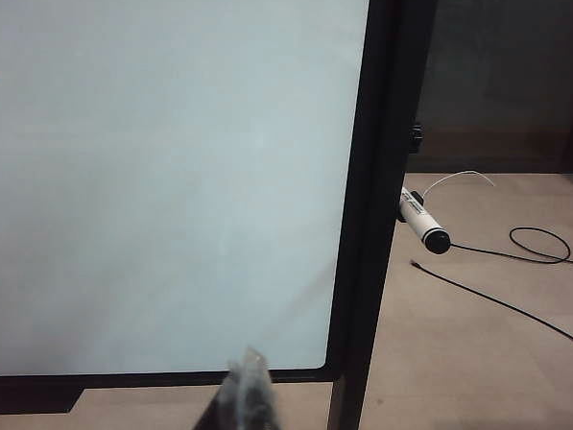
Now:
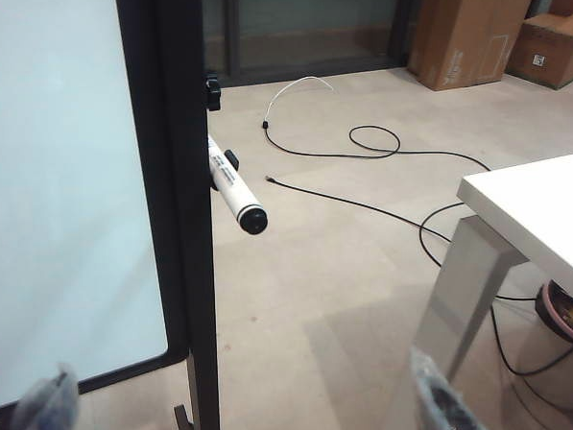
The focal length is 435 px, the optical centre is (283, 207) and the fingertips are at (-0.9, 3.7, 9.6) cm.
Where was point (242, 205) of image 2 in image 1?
[428, 228]
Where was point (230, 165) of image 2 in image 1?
[416, 201]
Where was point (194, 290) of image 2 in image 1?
[360, 310]
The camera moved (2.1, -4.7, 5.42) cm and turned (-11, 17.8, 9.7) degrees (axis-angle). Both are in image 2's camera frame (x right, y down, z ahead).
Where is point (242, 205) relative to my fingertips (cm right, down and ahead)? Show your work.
Match in image 1: (428, 228)
Lens distortion: small
With the camera's turn undone = (428, 228) rotated by (11, -17.8, -9.7) degrees = (283, 132)
Shift in y = 132 - 205 = -73 px
Pixels from centre = 132 - 207 = -75 px
Depth = (focal length * move down - pixels from centre * move ahead) / shift = (435 * (-4.7) - (-75) * 5.42) / (-73) = (-2044.5 - (-406.5)) / (-73) = -1638 / (-73) = 22.4 cm
Right of the camera = (x - centre x) * depth / focal length = (242 - 283) * 22.4 / 435 = -2.1 cm
Down from the camera = (y - centre y) * depth / focal length = (205 - 207) * 22.4 / 435 = -0.1 cm
Offset = (right, down, depth) - fingertips = (-2.1, -0.1, 22.4) - (-0.9, 3.7, 9.6) = (-1.2, -3.8, 12.8) cm
Between the fingers? no
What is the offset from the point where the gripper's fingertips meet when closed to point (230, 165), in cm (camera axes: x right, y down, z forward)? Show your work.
Match in image 1: (416, 201)
Lens distortion: small
With the camera's turn undone = (416, 201) rotated by (11, -17.8, -9.7) degrees = (269, 107)
Shift in y = 107 - 165 = -58 px
Pixels from centre = 107 - 207 = -100 px
Depth = (focal length * move down - pixels from centre * move ahead) / shift = (435 * (-4.7) - (-100) * 5.42) / (-58) = (-2044.5 - (-542)) / (-58) = -1502.5 / (-58) = 25.9 cm
Right of the camera = (x - centre x) * depth / focal length = (230 - 283) * 25.9 / 435 = -3.2 cm
Down from the camera = (y - centre y) * depth / focal length = (165 - 207) * 25.9 / 435 = -2.5 cm
Offset = (right, down, depth) - fingertips = (-3.2, -2.5, 25.9) - (-0.9, 3.7, 9.6) = (-2.3, -6.2, 16.3) cm
Between the fingers? no
